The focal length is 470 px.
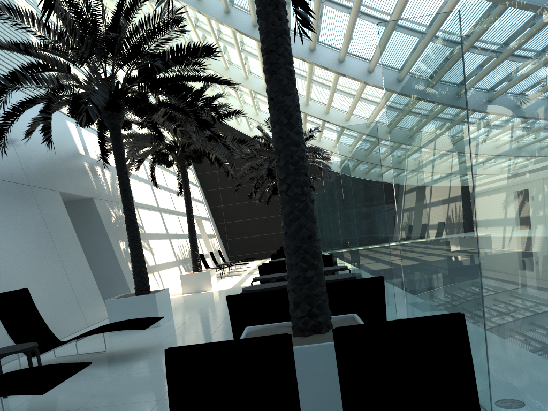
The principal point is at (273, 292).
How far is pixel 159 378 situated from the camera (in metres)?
5.31

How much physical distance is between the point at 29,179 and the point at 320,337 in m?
9.11

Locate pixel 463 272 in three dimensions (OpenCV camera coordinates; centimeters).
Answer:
(126, -13, 309)

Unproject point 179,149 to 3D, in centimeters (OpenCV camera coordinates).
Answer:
(-302, -456, 1485)

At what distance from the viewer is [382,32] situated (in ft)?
9.62

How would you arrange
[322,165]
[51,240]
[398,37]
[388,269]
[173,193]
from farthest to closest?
[173,193]
[51,240]
[322,165]
[388,269]
[398,37]

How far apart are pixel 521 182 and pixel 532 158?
0.16 meters

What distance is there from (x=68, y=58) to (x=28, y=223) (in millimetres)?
3319

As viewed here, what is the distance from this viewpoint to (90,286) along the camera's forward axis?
36.6 feet

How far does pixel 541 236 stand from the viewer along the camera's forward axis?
7.47 feet

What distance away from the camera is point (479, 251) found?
3.06 meters

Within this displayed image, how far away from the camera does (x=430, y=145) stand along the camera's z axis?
9.85 ft

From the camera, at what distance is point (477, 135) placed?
2868mm

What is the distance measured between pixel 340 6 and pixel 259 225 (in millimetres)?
22511

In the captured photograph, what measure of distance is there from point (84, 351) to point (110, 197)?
838cm

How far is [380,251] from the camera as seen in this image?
590 cm

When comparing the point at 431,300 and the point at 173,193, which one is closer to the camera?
the point at 431,300

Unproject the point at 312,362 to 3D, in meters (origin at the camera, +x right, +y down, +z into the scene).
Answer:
(0.26, 0.48, 3.21)

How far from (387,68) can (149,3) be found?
18150 mm

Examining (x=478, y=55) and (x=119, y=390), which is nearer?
(x=478, y=55)

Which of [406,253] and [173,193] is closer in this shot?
[406,253]

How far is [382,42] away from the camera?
2.94 meters

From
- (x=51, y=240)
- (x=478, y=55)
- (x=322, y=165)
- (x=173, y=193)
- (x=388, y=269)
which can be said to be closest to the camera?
(x=478, y=55)
